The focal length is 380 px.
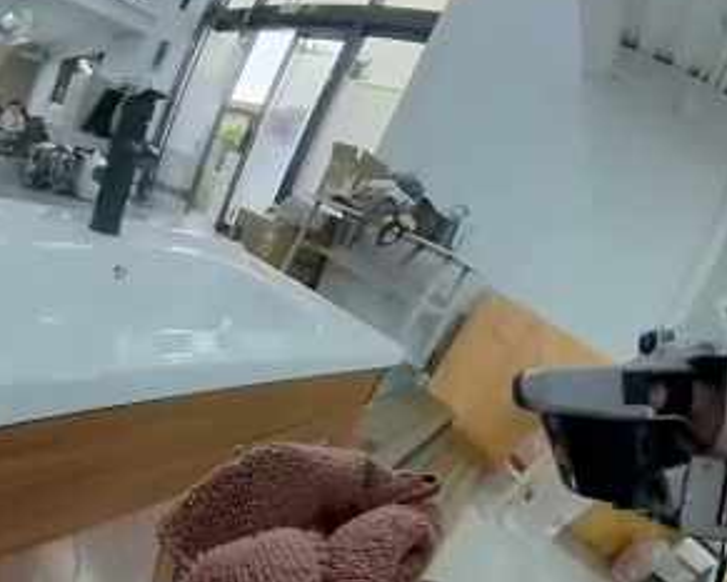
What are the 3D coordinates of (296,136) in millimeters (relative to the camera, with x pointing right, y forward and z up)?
(-643, 3878, 1600)

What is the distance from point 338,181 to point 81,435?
2.63 meters

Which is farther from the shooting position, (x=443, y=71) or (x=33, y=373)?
(x=443, y=71)

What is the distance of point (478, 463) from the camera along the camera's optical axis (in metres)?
2.14

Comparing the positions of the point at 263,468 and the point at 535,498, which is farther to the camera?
the point at 535,498

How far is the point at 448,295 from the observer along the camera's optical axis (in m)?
2.51

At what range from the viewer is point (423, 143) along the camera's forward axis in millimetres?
2987

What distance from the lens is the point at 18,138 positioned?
3.23 metres

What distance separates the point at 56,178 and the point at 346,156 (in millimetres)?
2690

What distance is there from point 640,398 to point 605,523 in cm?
265.7

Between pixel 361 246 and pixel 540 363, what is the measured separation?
143.6 centimetres

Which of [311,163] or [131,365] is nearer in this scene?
[131,365]

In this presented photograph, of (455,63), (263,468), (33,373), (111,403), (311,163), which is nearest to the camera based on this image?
(263,468)

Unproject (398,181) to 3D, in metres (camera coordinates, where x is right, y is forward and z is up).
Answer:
(0.227, 2.506, 0.704)

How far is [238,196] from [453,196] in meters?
2.39

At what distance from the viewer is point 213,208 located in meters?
4.20

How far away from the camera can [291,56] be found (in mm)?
4031

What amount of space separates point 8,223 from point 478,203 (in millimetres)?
2766

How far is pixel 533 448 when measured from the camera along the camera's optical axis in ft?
6.89

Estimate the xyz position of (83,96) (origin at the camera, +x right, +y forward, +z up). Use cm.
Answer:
(-343.4, 412.7, 279.3)

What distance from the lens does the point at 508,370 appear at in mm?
2451

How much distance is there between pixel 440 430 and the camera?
7.255 ft

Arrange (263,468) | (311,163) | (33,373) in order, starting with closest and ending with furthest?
(263,468) < (33,373) < (311,163)
